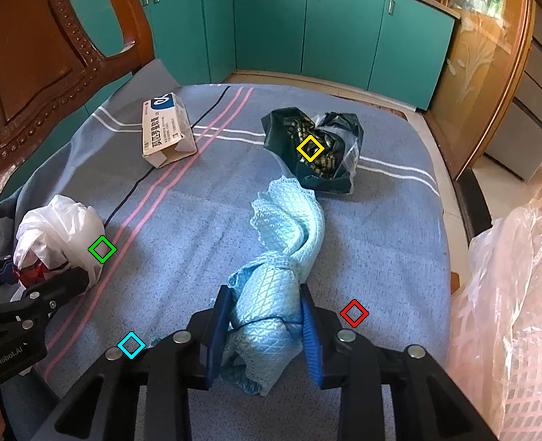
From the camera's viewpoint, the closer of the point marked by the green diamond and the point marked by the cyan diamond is the point marked by the cyan diamond.
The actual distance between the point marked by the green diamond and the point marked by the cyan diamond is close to 6.9 centimetres.
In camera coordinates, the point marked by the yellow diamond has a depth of 15.0 centimetres.
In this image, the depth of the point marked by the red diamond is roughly 12.1 centimetres.
